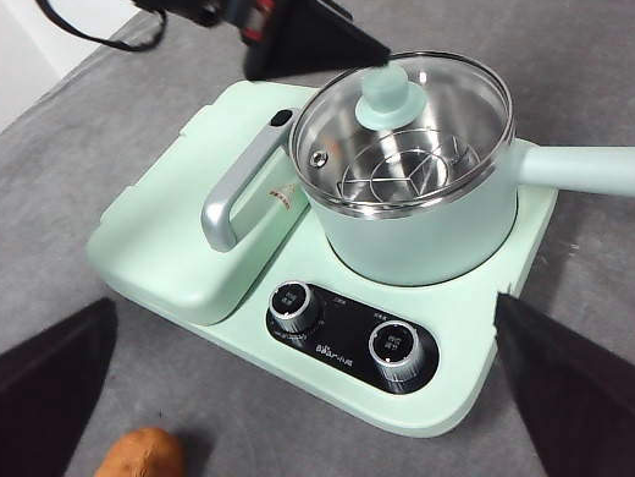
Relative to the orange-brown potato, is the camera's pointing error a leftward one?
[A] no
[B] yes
[A] no
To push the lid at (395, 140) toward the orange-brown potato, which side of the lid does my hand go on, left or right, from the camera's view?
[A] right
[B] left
[A] right
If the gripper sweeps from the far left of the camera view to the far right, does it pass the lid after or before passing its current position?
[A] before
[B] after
[B] after
